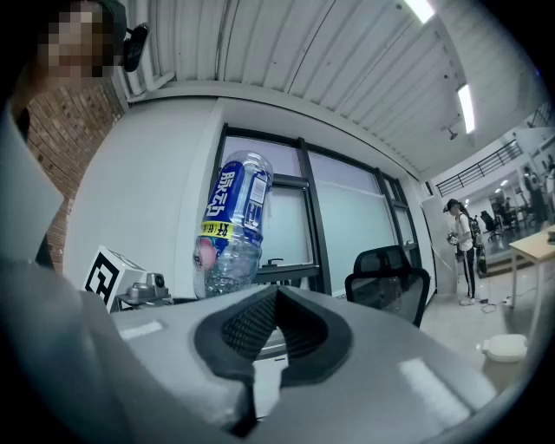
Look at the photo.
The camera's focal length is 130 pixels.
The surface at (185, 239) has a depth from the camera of 600 millimeters.
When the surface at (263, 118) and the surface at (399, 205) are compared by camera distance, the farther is the surface at (399, 205).
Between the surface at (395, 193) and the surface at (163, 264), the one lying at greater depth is the surface at (395, 193).
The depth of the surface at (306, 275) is 1012 millimeters.
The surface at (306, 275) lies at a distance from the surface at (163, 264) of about 1016 millimeters.
